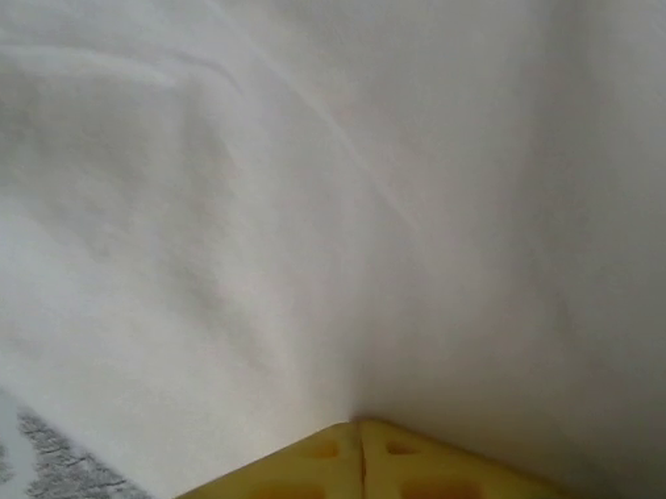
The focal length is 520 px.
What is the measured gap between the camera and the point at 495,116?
0.244 ft

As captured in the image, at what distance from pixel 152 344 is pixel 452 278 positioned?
2.74 inches

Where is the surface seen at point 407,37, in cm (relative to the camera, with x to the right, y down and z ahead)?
(1.1, -3.3, 7.8)

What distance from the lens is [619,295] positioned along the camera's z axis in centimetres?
6.9

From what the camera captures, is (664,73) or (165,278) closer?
(664,73)

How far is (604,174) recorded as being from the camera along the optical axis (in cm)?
6.9

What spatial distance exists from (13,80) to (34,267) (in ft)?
0.145

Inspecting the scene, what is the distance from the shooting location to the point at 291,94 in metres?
0.089

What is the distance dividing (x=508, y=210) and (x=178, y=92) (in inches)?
2.60

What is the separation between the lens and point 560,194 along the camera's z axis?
2.82 inches

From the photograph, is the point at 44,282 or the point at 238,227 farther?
the point at 44,282

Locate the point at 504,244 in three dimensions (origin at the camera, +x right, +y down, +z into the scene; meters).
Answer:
(0.026, -0.001, 0.076)

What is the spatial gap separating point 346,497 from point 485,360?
1.18 inches

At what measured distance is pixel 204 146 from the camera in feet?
0.327

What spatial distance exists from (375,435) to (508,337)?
0.027 meters

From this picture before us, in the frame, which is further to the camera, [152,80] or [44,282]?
[44,282]

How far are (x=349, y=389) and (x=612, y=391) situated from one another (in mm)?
43

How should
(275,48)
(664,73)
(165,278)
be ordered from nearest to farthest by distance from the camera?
(664,73), (275,48), (165,278)

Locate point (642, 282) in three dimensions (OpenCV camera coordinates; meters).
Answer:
(0.042, 0.005, 0.068)

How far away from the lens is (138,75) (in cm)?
10.5

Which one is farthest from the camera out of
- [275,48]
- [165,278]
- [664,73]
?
[165,278]

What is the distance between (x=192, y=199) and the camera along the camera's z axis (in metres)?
0.103

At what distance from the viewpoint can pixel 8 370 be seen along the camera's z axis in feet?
0.466
